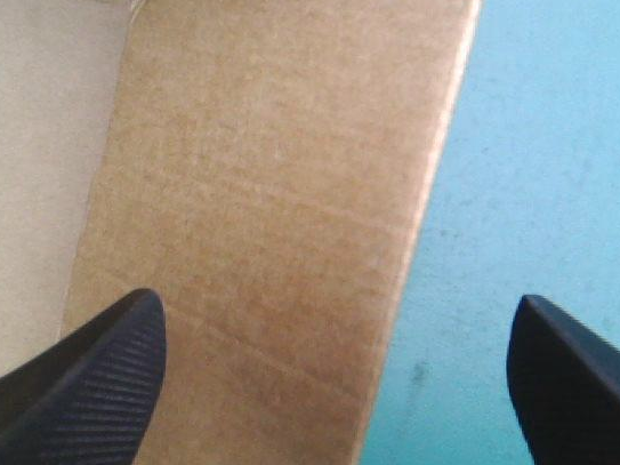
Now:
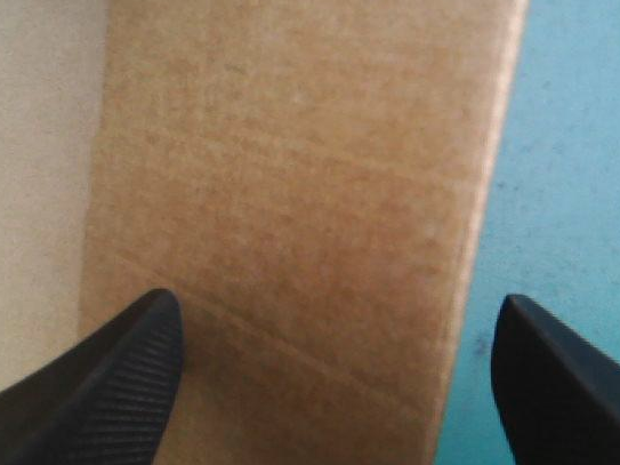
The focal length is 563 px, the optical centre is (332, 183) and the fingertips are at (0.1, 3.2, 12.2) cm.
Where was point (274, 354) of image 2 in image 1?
[242, 357]
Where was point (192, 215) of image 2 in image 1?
[179, 242]
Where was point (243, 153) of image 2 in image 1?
[229, 194]
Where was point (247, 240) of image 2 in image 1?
[226, 264]
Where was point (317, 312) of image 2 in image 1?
[281, 323]
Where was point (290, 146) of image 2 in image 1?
[268, 192]
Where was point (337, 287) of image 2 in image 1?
[298, 303]
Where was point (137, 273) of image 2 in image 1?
[123, 289]
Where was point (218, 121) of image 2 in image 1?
[209, 167]
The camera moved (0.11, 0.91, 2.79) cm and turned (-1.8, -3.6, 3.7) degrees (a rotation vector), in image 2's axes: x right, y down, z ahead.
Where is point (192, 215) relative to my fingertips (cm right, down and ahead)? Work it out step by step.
In image 1: (179, 242)
Lens distortion: small
Corrected for the turn = (179, 242) rotated by (1.8, 3.6, -3.7) degrees = (220, 232)
Shift in x = 220 − 192 = 28 px
Pixels from centre = 220 − 332 = -112 px
Depth = (focal length × move right − pixels from centre × move ahead) / shift = (563 × 0.11 − (-112) × 2.79) / 28 = (61.93 − (-312.48)) / 28 = 374.41 / 28 = 13.4 cm
Right of the camera = (x − centre x) × depth / focal length = (192 − 332) × 13.4 / 563 = -3.3 cm
Down from the camera = (y − centre y) × depth / focal length = (215 − 183) × 13.4 / 563 = 0.8 cm
From the fingertips = (right, down, depth) − fingertips = (-3.3, 0.8, 13.4) − (0.1, 3.2, 12.2) = (-3.4, -2.4, 1.2) cm
Between the fingers? no
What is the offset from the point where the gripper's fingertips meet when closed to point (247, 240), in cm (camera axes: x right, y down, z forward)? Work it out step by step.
In image 1: (226, 264)
Lens distortion: small
Corrected for the turn = (226, 264) rotated by (1.8, 3.6, -3.7) degrees = (267, 251)
Shift in x = 267 − 247 = 20 px
Pixels from centre = 267 − 332 = -65 px
Depth = (focal length × move right − pixels from centre × move ahead) / shift = (563 × 0.11 − (-65) × 2.79) / 20 = (61.93 − (-181.35)) / 20 = 243.28 / 20 = 12.2 cm
Right of the camera = (x − centre x) × depth / focal length = (247 − 332) × 12.2 / 563 = -1.8 cm
Down from the camera = (y − centre y) × depth / focal length = (240 − 183) × 12.2 / 563 = 1.2 cm
From the fingertips = (right, down, depth) − fingertips = (-1.8, 1.2, 12.2) − (0.1, 3.2, 12.2) = (-1.9, -2.0, 0.0) cm
Between the fingers? no
